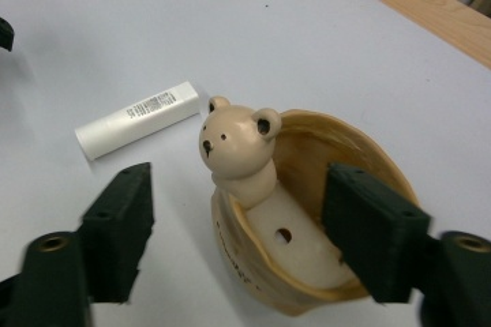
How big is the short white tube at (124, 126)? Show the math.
Real span ≈ 8.7 cm
Edges: (81, 146), (196, 93)
Span in pixels = √((196 − 81)² + (146 − 93)²) = 127 px
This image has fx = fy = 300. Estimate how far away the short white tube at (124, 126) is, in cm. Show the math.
Depth = focal length × real span ÷ span in pixels = 300 × 8.7 ÷ 127 = 20.6 cm
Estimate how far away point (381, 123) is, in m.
0.22
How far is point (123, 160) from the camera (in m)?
0.21
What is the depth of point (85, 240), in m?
0.07
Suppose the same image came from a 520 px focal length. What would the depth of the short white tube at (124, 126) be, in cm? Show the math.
Depth = focal length × real span ÷ span in pixels = 520 × 8.7 ÷ 127 = 35.6 cm
